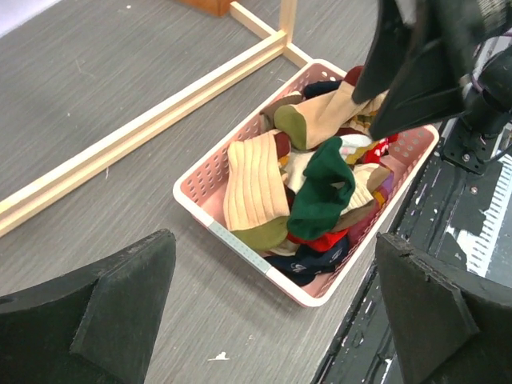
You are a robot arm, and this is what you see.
1. which way sideways does the sock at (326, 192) need to go in the picture to line up with the gripper?
left
2. Quick check: is the end effector to the left of the perforated pink basket at (201, 184)?
No.
3. What 3D move in camera directions (left/right, up/down, forward/back) takes the sock at (326, 192) to the position of the wooden rack at (41, 194)? I need it in m. Roughly is fine. Positive means left and down and forward.
(+0.35, +0.00, +0.03)
